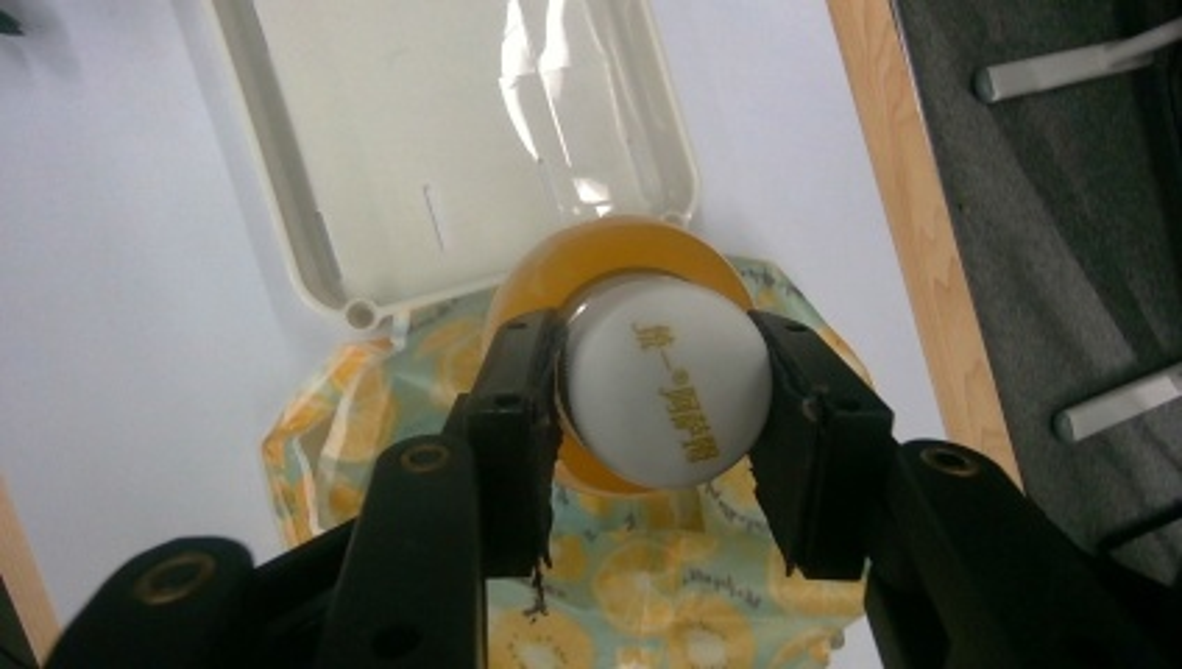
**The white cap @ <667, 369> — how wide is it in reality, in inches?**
1.2 inches.

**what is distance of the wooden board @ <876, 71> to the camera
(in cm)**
42.4 centimetres.

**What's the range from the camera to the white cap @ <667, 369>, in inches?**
3.6 inches.

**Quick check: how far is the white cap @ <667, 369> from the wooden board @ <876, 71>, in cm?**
42.8 centimetres.

